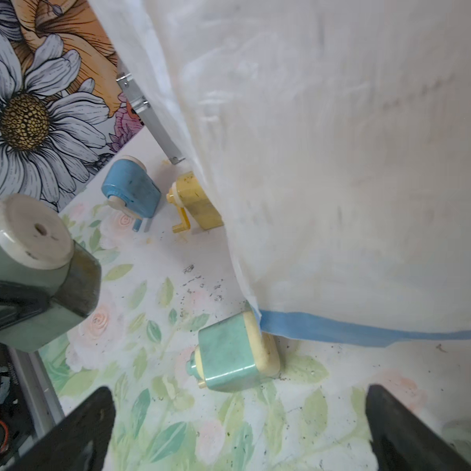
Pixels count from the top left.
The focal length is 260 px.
If the gripper were to line up with the blue sharpener seen at column 129, row 188, would it shift left or right? -> left
Measured only along the gripper's pointing direction, how far away from the fingertips is the yellow sharpener seen at column 187, row 195 (cm)? Digits only. -> 28.8
What is the depth value of the mint green pencil sharpener seen at column 234, row 360 (cm)? Digits only. -> 23.5
Does the end effector need a leftward or rightward shift to align with the yellow sharpener seen at column 187, row 195? -> left
With 80 cm more along my pointing direction, would I still be short of the blue sharpener seen at column 129, row 188? Yes or no? -> No
